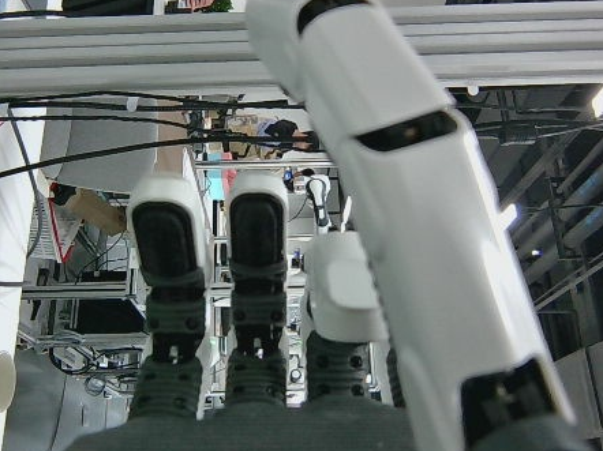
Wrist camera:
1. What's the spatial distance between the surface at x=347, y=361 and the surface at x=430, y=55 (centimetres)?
About 37.9 cm, straight-line.
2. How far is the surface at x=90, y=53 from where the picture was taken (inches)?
About 19.4 in.
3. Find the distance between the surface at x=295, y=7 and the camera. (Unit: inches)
It's about 5.3 in away.
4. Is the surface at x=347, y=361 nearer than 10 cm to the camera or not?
no
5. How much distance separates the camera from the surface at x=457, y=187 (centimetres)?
Roughly 10.5 cm.
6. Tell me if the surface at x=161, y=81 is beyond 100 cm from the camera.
no
